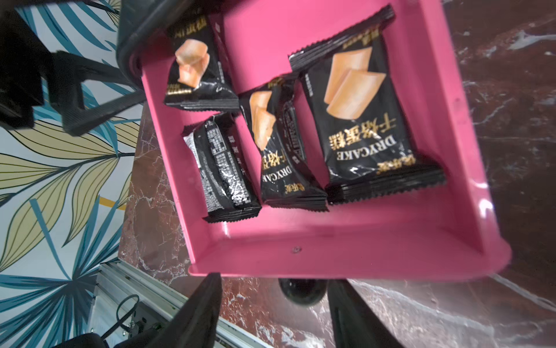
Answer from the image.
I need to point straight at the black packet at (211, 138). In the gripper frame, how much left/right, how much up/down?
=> Move 4.9 cm left and 4.2 cm up.
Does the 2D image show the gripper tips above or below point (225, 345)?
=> In the 2D image, the gripper tips are above point (225, 345).
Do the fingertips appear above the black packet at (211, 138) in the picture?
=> No.
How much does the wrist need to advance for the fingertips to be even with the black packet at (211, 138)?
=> About 8.2 cm.
